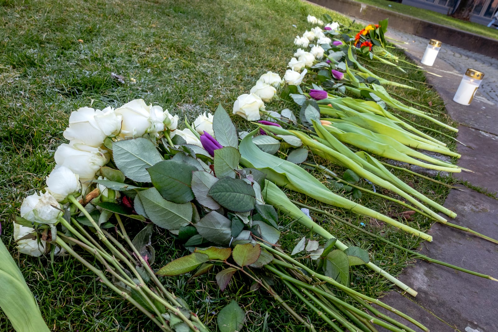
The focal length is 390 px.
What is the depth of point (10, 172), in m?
0.586
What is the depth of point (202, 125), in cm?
60.7
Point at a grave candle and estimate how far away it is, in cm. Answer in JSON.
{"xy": [468, 87], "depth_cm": 117.9}
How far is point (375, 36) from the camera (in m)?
1.683
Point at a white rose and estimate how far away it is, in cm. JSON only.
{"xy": [92, 125], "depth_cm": 45.2}
